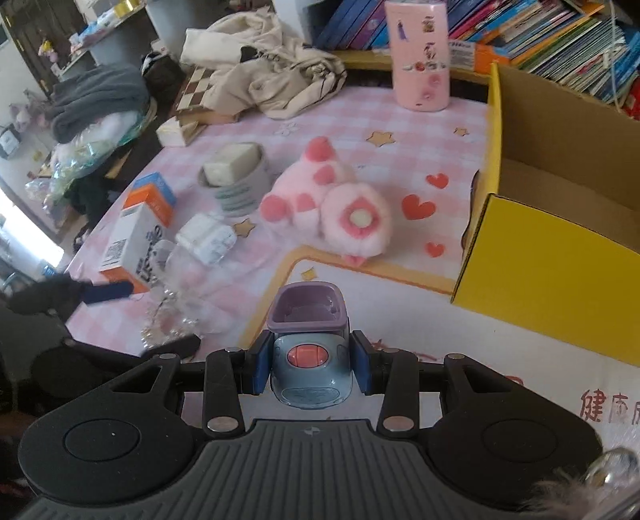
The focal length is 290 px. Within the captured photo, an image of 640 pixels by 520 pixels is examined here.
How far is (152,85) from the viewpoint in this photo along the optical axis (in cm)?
46.6

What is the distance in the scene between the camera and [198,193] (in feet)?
1.211

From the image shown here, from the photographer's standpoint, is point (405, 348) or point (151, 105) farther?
point (151, 105)

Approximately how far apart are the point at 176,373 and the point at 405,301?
0.615ft

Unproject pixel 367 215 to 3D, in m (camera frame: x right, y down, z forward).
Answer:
(0.042, -0.037, 0.210)

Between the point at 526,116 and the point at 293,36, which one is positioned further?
the point at 293,36

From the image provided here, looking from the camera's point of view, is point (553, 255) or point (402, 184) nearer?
point (553, 255)

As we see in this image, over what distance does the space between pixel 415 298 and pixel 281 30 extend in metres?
0.468

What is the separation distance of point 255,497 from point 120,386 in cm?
5.3

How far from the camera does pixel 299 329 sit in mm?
121

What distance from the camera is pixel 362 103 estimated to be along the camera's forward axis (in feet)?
1.334

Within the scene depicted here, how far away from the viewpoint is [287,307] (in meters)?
0.136

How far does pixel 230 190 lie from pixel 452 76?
38.9 cm

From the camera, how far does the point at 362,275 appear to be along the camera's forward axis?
24.8 centimetres

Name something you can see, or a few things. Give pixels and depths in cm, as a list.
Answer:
- pink plush paw (332, 212): 21.7 cm
- tall pink tissue pack (420, 56): 29.4 cm
- yellow cardboard box (531, 276): 13.9 cm

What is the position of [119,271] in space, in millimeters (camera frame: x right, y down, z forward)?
(-193, 5, 260)

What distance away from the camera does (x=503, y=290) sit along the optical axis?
16.5cm

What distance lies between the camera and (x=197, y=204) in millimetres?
356
